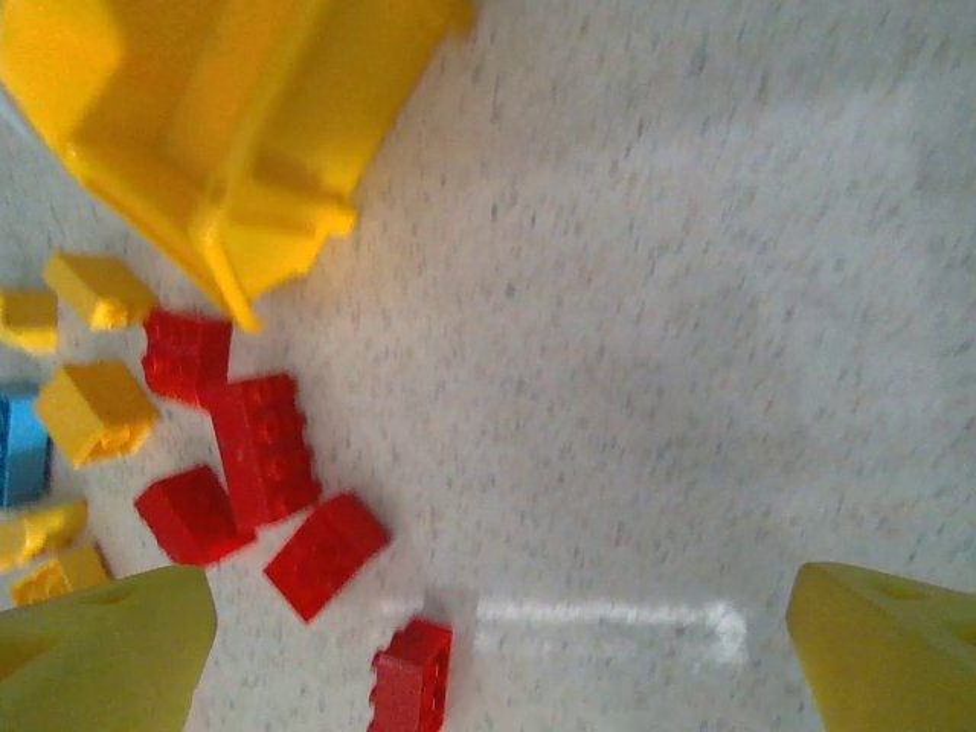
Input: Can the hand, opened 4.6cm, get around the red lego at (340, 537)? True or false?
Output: true
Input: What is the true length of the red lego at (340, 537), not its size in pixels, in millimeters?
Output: 51mm
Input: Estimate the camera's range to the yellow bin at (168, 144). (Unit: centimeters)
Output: 27.6cm
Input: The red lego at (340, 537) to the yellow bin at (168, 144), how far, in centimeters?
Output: 19.8cm
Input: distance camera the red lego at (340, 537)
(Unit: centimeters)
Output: 24.4cm
